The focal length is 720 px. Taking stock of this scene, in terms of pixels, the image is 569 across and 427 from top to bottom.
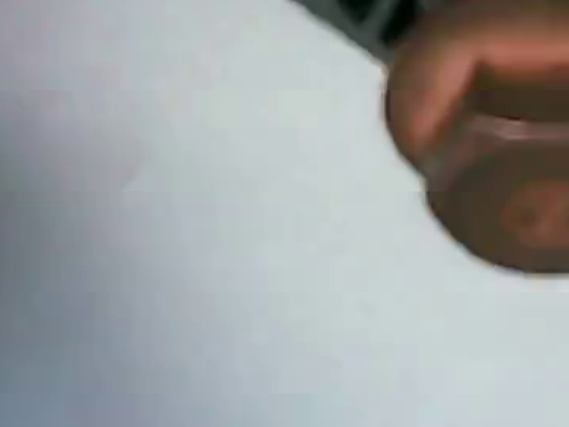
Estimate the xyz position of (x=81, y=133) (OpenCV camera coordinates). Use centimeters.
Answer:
(-8.1, -3.2, 29.8)

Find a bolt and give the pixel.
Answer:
[549,138]

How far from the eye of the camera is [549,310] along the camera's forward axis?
0.276 m

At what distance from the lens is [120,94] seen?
0.297 metres

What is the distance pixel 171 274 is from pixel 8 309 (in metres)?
0.067

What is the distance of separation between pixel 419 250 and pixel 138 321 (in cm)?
11.6

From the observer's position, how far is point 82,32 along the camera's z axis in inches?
11.75

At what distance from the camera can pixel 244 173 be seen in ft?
0.953

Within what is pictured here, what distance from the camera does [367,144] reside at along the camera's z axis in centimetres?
28.5

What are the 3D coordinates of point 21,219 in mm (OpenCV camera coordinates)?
(-105, 2, 301)

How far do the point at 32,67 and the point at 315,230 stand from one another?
0.428ft

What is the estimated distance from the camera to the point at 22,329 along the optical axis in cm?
30.0

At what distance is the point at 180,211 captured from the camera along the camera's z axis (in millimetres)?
293

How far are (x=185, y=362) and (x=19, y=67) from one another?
0.136 m

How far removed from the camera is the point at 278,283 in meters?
0.288
